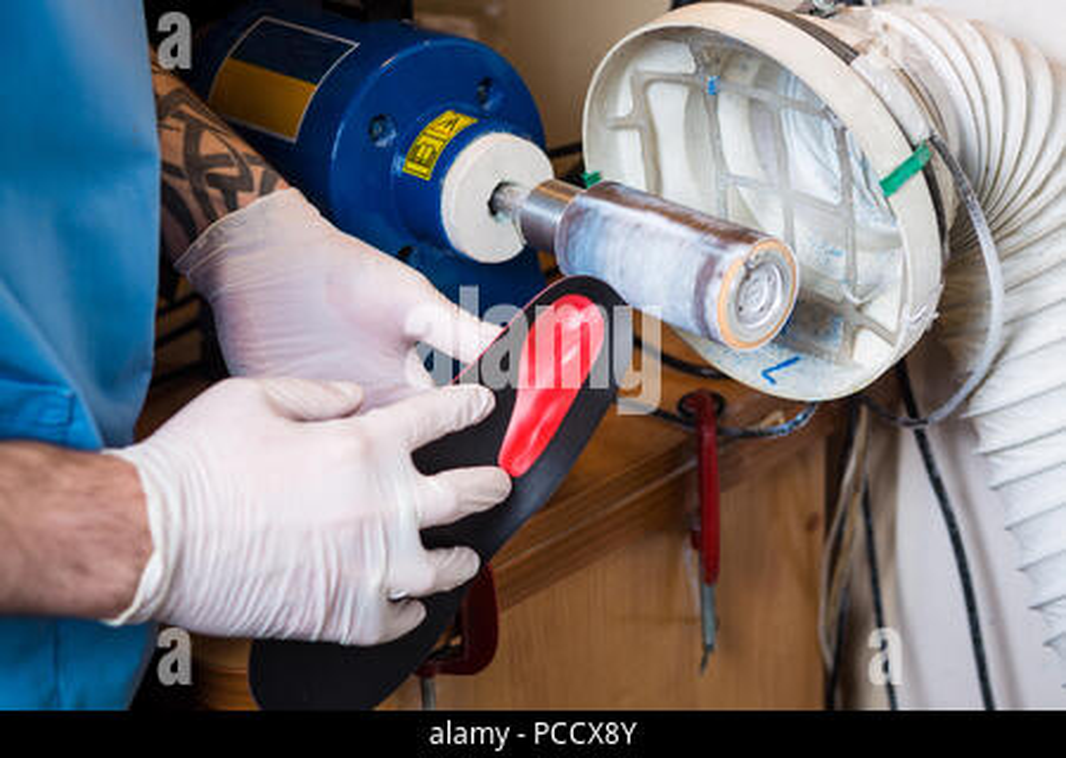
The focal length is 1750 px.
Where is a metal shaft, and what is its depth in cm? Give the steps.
Location: (662, 257)
Opposite edges: (496, 193), (792, 306)
Size in the image = sqrt((792 - 496)^2 + (306 - 193)^2) = 317 px
True size ≈ 16.5 cm
Distance = focal length * true size / size in the image = 1750 * 16.5 / 317 = 91.1 cm
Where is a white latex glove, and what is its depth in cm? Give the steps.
Location: (304, 512)
Opposite edges: (152, 531), (508, 479)
Size in the image = sqrt((508 - 152)^2 + (531 - 479)^2) = 360 px
True size ≈ 17.5 cm
Distance = focal length * true size / size in the image = 1750 * 17.5 / 360 = 85.1 cm
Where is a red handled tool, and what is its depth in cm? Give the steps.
Location: (707, 512)
Opposite edges: (704, 392), (704, 669)
Size in the image = 669 - 392 = 277 px
True size ≈ 17.4 cm
Distance = focal length * true size / size in the image = 1750 * 17.4 / 277 = 109.9 cm
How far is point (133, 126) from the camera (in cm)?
91.4
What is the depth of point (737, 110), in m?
1.035
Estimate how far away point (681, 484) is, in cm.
112.6
